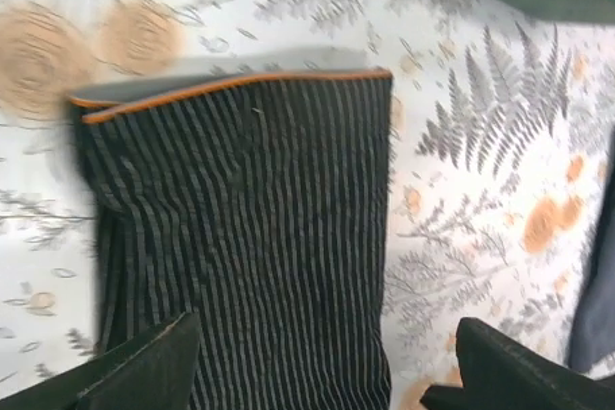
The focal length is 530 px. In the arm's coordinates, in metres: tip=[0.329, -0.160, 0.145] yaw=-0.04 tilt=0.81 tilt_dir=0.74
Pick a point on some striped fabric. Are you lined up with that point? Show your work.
Striped fabric: at (238, 186)
Where the gripper would land if it went straight down: (177, 234)
Offset right in the picture ≈ 0.030 m
Offset up in the picture ≈ 0.018 m
Picture right, in the arm's axes = (cos(yaw), sin(yaw)) = (cos(-0.04), sin(-0.04)) = (0.999, -0.040)
Picture up, in the arm's axes = (-sin(yaw), cos(yaw)) = (0.040, 0.999)
Move = offset right · picture right + offset up · picture up = 0.030 · (0.999, -0.040) + 0.018 · (0.040, 0.999) = (0.031, 0.017) m
New position = tip + move = (0.329, -0.160) + (0.031, 0.017) = (0.360, -0.143) m
Distance to move = √(0.031² + 0.017²) = 0.035 m
Lined up (within 0.02 m)? 0.035 ≥ 0.02, so no
